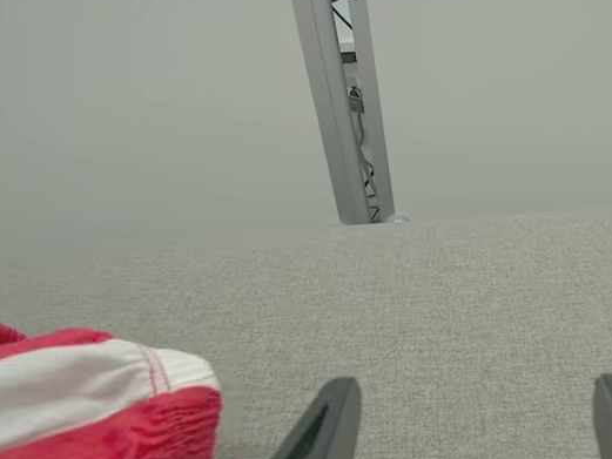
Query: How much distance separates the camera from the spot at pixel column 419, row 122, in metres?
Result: I'd estimate 0.659 metres.
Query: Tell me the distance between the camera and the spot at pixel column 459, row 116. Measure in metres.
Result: I'd estimate 0.643 metres.
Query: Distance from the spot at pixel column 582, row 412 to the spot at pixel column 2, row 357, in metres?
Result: They're about 0.184 metres apart.
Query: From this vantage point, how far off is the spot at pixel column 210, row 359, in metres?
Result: I'd say 0.273 metres.
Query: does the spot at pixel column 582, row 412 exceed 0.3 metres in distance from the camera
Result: No.
